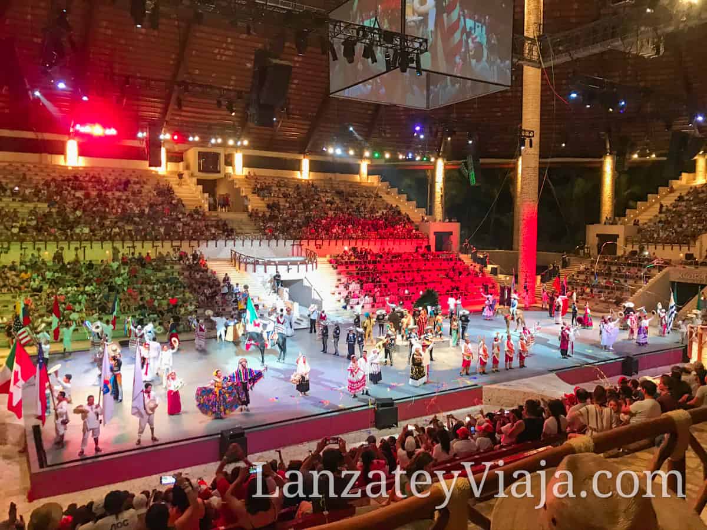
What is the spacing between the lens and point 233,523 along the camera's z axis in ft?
13.9

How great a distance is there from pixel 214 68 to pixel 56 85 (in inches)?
283

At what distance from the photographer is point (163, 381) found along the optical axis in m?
12.7

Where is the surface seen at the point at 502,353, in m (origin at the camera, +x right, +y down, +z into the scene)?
(4.60, 2.71, 16.30)

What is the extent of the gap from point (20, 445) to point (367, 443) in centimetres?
722

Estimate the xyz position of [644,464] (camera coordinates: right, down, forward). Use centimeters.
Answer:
(201, 138, 365)

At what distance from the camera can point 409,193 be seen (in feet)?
137

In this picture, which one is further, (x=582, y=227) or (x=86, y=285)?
(x=582, y=227)

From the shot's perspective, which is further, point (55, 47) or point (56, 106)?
point (56, 106)

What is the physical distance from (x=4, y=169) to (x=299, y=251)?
46.6 ft

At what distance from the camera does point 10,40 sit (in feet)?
71.8

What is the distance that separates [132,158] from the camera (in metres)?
29.2

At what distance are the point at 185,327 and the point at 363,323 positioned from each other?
21.4 feet

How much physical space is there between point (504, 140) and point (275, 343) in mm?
23344

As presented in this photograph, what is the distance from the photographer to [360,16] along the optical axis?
46.4 feet

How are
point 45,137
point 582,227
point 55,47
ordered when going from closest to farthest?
point 55,47, point 45,137, point 582,227

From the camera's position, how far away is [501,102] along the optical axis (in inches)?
1169

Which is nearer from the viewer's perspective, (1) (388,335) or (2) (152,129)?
(1) (388,335)

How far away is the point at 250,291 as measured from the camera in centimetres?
2186

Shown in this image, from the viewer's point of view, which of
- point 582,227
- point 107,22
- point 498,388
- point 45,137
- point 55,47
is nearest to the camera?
point 498,388

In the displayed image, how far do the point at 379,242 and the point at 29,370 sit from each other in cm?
2095

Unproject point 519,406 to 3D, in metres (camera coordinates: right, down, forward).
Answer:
(2.15, 1.83, 6.82)

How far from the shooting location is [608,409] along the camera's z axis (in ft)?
18.8
